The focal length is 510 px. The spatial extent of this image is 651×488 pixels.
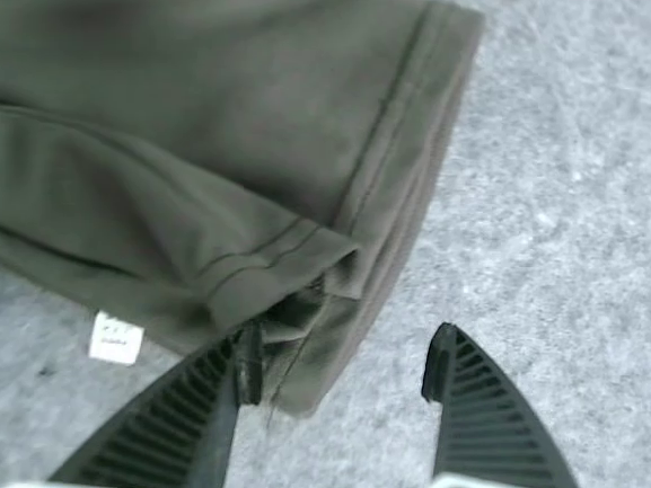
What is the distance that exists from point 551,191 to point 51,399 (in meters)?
0.184

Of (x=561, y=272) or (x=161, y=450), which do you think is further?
(x=561, y=272)

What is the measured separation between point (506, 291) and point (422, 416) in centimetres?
5.0

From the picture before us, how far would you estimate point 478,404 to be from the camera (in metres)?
0.095

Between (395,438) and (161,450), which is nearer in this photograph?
(161,450)

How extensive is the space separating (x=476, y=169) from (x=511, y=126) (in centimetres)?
1.9

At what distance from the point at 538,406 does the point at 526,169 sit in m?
0.079

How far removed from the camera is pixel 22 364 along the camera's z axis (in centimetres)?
17.5

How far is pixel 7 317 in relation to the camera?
17.4 centimetres

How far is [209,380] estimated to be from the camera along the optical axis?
103 millimetres

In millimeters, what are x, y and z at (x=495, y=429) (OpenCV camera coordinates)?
(29, 32, 89)

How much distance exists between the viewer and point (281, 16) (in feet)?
0.552

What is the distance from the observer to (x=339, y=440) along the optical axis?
0.568ft

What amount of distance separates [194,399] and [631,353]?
0.485 ft

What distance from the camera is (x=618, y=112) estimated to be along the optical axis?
175 millimetres

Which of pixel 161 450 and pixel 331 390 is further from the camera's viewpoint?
pixel 331 390

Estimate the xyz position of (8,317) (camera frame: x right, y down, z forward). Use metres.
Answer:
(-0.110, 0.025, 0.174)

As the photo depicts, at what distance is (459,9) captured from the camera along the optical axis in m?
0.169

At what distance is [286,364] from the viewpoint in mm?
163

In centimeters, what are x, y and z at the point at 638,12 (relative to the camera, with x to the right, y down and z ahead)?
(10.5, -7.8, 17.6)

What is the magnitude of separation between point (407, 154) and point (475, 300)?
0.053m
